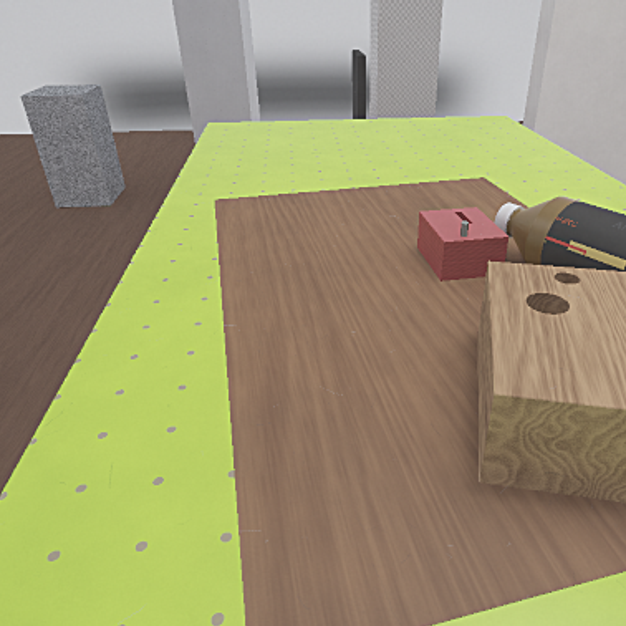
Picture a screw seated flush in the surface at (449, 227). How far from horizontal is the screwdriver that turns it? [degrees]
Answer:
90°
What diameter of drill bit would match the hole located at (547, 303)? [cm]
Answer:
2.5 cm
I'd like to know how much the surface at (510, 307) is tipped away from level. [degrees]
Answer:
0°
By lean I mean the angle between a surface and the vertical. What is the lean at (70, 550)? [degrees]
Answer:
90°
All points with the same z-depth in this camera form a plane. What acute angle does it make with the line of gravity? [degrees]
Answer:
31°
